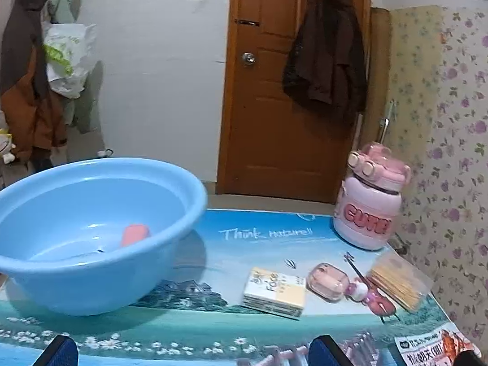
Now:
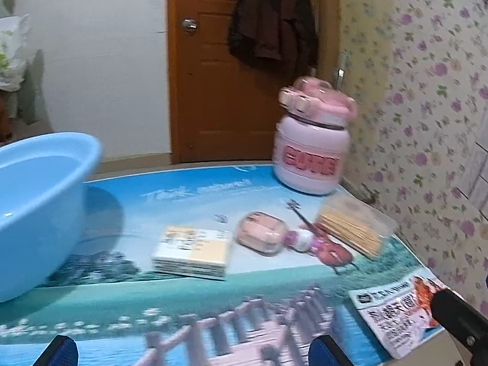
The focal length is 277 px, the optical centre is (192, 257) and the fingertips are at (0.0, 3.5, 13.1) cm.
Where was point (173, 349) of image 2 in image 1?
out of view
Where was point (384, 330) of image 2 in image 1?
out of view
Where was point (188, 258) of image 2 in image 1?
[274, 298]
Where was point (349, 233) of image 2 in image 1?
[394, 288]
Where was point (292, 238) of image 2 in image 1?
[352, 289]
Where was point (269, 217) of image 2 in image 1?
[336, 269]
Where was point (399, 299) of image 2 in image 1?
[429, 347]
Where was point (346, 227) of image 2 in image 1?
[392, 283]
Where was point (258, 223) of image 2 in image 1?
[327, 274]
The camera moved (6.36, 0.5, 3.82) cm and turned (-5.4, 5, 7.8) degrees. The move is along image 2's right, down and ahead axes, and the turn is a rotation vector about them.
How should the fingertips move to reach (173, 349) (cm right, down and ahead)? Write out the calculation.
Same point in image 1: out of view, so can't triangulate
Depth by eye ≈ 19.0 cm
Right of the camera ≈ -1.4 cm
Down from the camera ≈ 6.6 cm
Offset = (right, down, depth) − fingertips = (-1.4, 6.6, 19.0) − (0.0, 3.5, 13.1) = (-1.4, 3.1, 5.9) cm
Would closing now pinch that exact spot? no
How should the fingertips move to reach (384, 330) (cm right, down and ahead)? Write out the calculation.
Same point in image 1: out of view, so can't triangulate
Depth by eye ≈ 17.7 cm
Right of the camera ≈ 15.4 cm
Down from the camera ≈ 5.9 cm
Offset = (right, down, depth) − fingertips = (15.4, 5.9, 17.7) − (0.0, 3.5, 13.1) = (15.4, 2.4, 4.6) cm
Would closing now pinch that exact spot? no
